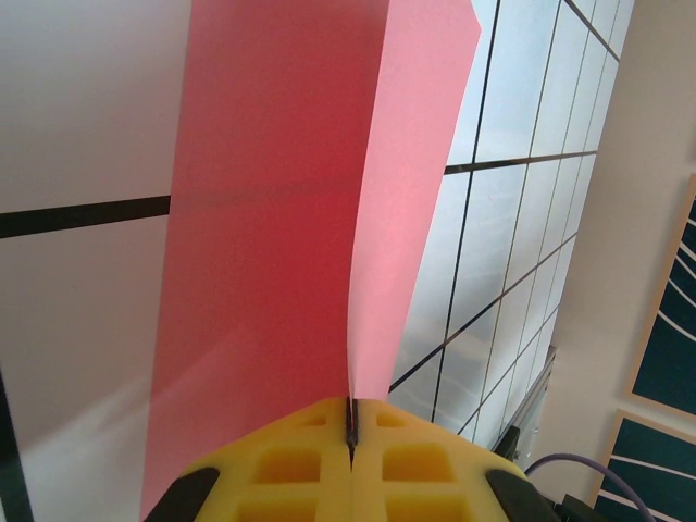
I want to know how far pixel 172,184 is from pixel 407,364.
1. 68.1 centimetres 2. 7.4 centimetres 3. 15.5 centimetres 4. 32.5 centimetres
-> 3
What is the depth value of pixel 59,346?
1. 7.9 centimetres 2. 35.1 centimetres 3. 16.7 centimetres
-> 1
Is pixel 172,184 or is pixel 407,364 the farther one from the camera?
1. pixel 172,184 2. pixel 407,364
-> 2
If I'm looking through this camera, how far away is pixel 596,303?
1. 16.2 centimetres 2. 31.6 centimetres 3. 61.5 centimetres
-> 3
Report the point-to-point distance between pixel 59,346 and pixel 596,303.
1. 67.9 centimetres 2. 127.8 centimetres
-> 1
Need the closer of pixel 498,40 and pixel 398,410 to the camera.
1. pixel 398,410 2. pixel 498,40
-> 1
